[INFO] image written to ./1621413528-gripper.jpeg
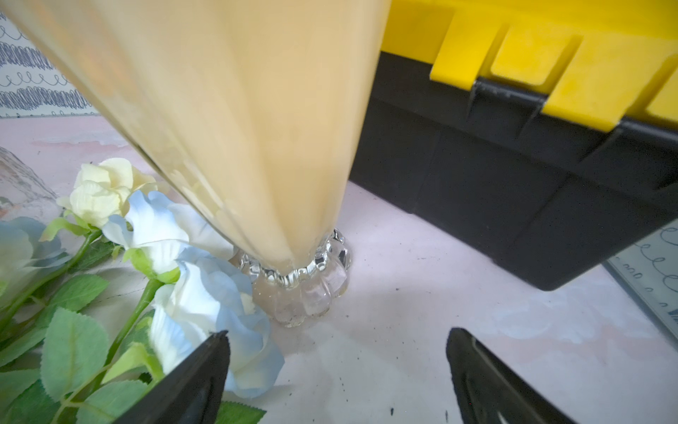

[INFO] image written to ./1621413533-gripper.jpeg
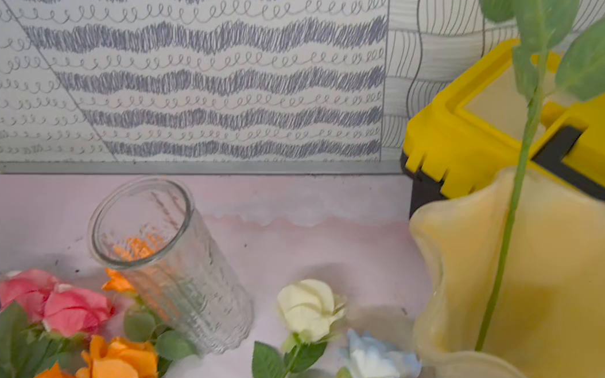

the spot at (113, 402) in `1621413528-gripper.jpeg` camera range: 12.3 cm
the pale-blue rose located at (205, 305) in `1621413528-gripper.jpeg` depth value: 11.9 cm
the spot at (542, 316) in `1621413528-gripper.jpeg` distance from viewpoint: 17.4 cm
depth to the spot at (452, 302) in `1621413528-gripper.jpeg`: 18.1 cm
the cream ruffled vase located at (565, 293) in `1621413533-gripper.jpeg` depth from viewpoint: 24.7 cm
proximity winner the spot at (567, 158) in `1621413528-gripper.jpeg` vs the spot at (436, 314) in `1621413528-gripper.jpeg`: the spot at (567, 158) in `1621413528-gripper.jpeg`
